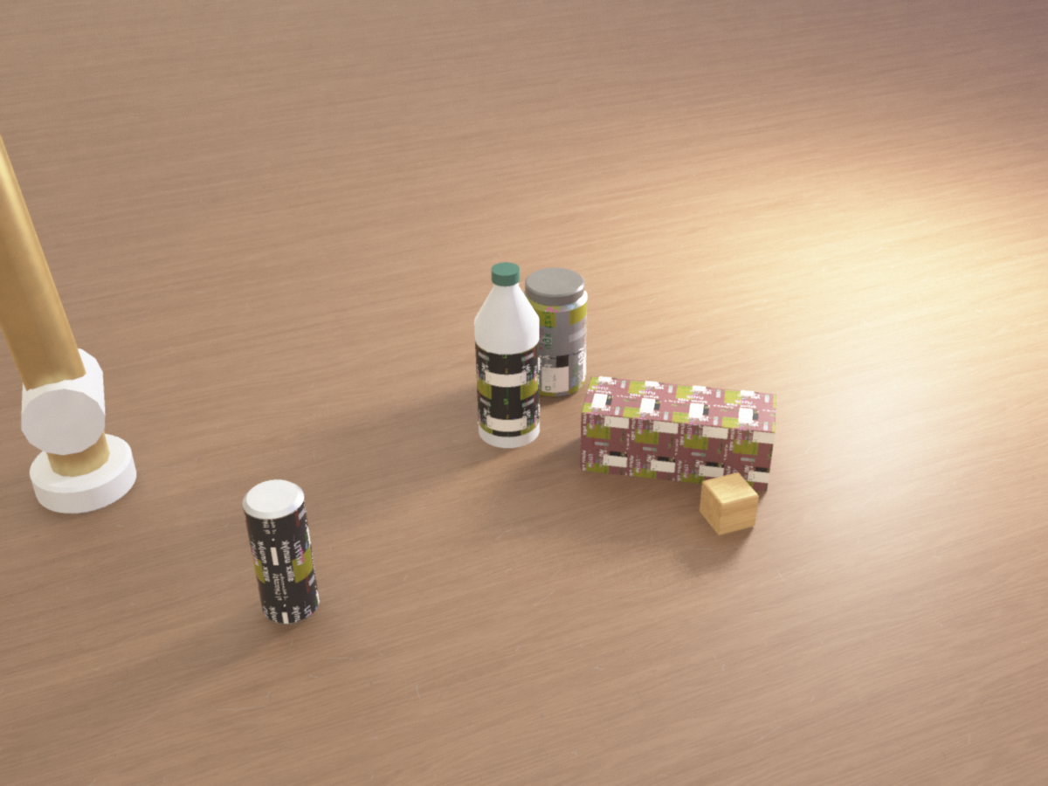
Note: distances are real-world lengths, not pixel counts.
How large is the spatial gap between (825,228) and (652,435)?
68.7 cm

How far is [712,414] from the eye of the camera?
1.207 metres

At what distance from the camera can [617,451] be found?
4.041ft

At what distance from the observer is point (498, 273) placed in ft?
3.922

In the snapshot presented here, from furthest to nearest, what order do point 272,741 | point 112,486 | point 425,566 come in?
point 112,486
point 425,566
point 272,741

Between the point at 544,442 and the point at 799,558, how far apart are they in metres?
0.316

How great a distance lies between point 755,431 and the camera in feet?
3.882

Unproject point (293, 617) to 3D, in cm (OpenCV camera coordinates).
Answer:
(-21.2, 20.6, 106.0)

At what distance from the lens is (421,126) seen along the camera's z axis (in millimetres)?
2111

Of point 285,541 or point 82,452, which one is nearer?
point 285,541

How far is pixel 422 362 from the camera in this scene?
4.727 ft

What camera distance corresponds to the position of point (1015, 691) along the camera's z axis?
99.3 cm

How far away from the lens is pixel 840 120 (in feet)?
6.927

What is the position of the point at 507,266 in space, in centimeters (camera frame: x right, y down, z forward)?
(-1.7, -13.2, 120.8)

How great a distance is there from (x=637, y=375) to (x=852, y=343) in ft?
0.945

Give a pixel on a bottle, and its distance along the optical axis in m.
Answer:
(507, 362), 1.228 m

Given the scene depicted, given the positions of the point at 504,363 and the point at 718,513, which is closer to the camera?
the point at 718,513

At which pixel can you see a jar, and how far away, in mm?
[559, 328], 1314 mm

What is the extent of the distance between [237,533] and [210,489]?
83mm
